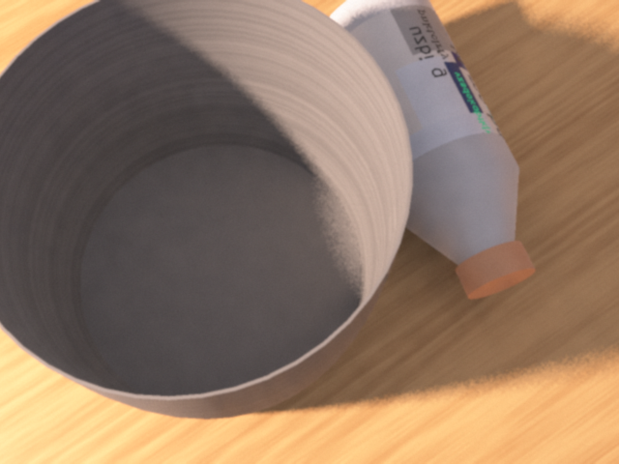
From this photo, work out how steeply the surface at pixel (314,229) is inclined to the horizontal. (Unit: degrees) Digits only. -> 0
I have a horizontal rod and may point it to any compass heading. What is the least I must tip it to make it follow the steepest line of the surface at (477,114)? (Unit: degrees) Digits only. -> 34
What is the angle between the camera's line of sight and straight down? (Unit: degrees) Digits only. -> 21
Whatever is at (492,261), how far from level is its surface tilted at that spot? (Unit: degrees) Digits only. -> 15
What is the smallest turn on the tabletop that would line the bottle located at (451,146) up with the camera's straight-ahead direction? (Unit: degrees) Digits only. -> 19
